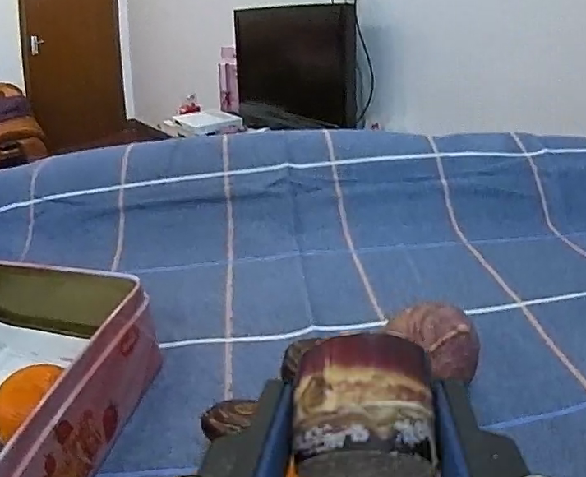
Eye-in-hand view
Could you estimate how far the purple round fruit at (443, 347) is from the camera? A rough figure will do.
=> Approximately 20 centimeters.
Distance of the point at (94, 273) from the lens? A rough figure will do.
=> Approximately 25 centimeters.
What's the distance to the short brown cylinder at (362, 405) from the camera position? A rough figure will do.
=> Approximately 10 centimeters.
